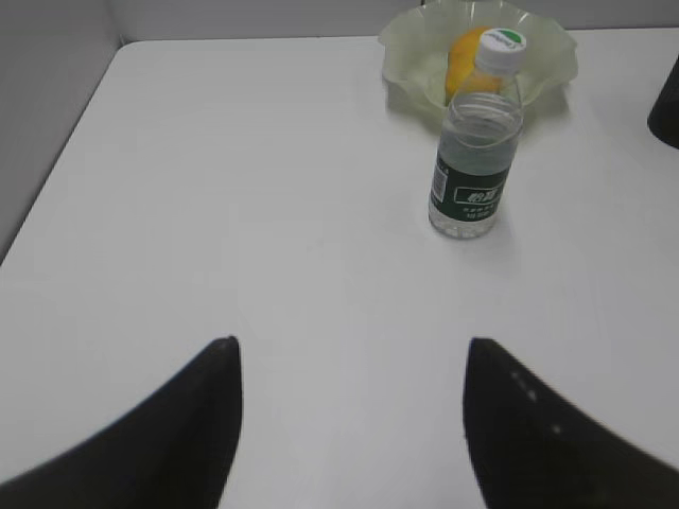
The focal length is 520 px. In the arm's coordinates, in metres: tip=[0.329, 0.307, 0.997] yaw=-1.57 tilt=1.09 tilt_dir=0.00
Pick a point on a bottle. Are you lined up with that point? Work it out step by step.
Bottle: pixel (484, 117)
Spot straight below the gripper: below the image
Offset right in the image: about 0.096 m
Offset up in the image: about 0.250 m
Image right, in the arm's axes = (cos(yaw), sin(yaw)) = (cos(-1.57), sin(-1.57)) = (0.001, -1.000)
Image up, in the arm's axes = (-sin(yaw), cos(yaw)) = (1.000, 0.001)
Move = offset right * image right + offset up * image up = 0.096 * (0.001, -1.000) + 0.250 * (1.000, 0.001) = (0.250, -0.096) m
Target = tip + move = (0.329, 0.307) + (0.250, -0.096) = (0.579, 0.211) m
Length of the move = sqrt(0.250^2 + (-0.096)^2) = 0.268 m
Lined up (within 0.02 m)? 0.268 >= 0.02, so no
